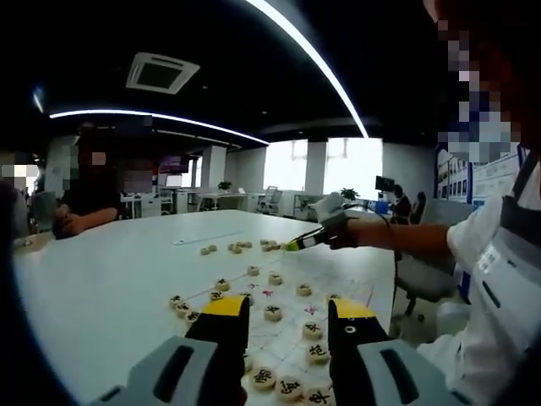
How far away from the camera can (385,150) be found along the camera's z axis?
3.88 metres

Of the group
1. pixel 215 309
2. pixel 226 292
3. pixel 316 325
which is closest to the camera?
pixel 215 309

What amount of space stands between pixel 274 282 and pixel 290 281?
0.04 metres

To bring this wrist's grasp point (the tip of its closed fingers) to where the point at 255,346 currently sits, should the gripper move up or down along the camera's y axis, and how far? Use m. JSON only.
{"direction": "down", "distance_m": 0.105}

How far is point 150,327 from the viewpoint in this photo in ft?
0.51

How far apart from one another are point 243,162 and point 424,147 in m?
6.20

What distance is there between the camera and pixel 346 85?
222.4 centimetres

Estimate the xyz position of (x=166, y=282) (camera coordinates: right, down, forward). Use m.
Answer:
(-0.227, 0.129, 0.276)

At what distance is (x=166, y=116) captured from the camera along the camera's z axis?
2891 millimetres

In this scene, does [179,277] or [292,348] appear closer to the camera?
[292,348]

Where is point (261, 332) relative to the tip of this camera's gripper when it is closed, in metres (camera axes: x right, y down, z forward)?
(-0.025, 0.101, 0.073)

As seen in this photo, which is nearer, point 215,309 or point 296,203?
point 215,309

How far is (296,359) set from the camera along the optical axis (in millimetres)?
154

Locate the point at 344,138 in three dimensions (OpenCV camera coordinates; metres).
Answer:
(1.758, -2.225, 4.518)

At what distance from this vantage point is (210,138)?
5.38 metres

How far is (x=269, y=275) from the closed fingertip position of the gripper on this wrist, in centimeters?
23.4

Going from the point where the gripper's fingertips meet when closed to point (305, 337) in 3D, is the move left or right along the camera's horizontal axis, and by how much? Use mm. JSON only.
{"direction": "right", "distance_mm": 32}

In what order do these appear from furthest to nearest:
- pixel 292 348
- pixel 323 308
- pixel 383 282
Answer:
pixel 383 282
pixel 323 308
pixel 292 348

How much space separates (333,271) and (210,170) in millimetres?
6722

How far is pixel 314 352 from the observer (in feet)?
0.51

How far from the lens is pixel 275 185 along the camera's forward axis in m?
5.92

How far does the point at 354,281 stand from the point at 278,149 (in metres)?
6.04

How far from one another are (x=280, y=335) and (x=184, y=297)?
0.17 meters

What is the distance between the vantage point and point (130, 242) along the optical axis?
1.426ft

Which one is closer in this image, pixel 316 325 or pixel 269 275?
pixel 316 325

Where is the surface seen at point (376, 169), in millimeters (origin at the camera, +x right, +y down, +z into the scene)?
(2432, -1216, 4056)

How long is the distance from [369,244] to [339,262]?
102mm
